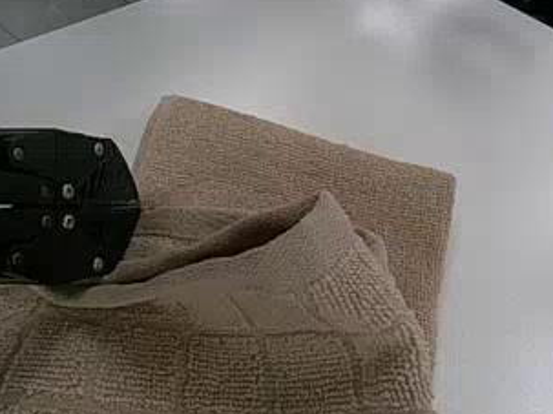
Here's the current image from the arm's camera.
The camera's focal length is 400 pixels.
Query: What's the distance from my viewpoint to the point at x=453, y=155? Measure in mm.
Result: 310 millimeters
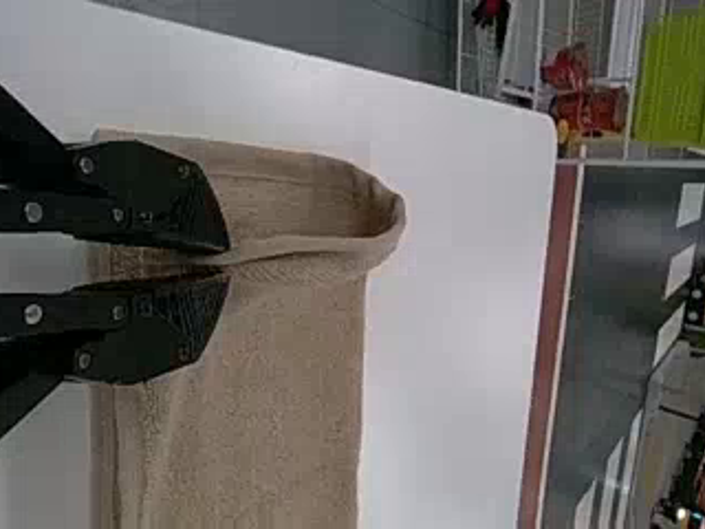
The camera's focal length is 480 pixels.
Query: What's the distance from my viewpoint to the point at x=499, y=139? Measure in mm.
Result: 429 millimeters
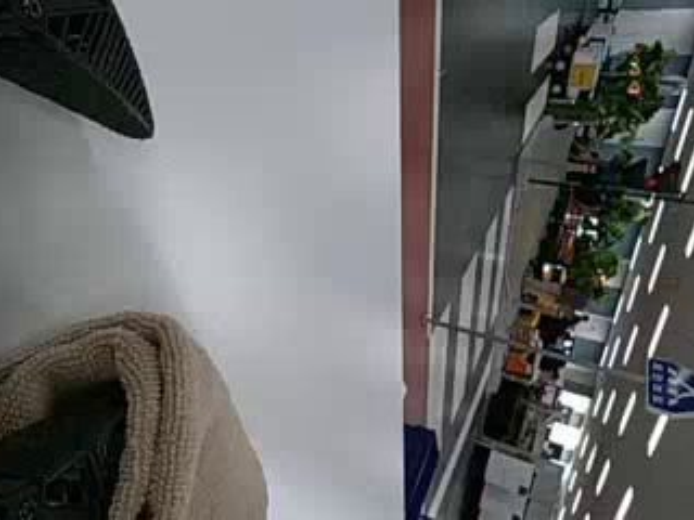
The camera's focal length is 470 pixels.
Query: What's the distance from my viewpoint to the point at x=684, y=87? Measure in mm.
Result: 9439 millimeters
